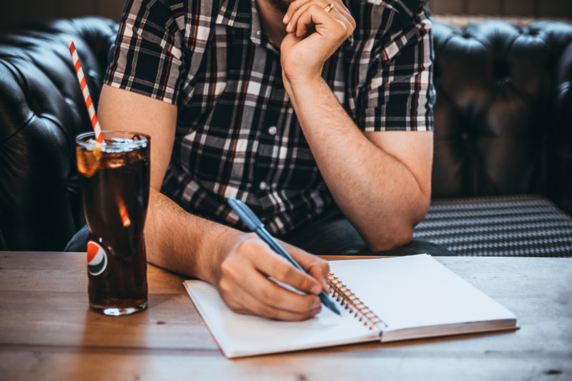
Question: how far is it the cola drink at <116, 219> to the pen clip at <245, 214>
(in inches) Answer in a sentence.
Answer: My estimate is 4.6 inches.

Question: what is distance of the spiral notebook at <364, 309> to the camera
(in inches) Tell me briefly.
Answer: 27.9 inches or so.

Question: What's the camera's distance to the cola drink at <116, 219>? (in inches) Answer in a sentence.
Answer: Its depth is about 27.2 inches.

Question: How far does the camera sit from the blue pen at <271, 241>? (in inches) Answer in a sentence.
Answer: It's about 28.6 inches away.

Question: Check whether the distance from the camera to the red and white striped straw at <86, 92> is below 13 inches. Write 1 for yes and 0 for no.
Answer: 0

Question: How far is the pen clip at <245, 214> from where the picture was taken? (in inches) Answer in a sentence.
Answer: Its depth is about 29.2 inches.

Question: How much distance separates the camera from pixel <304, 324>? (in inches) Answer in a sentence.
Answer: I'd say 27.3 inches.

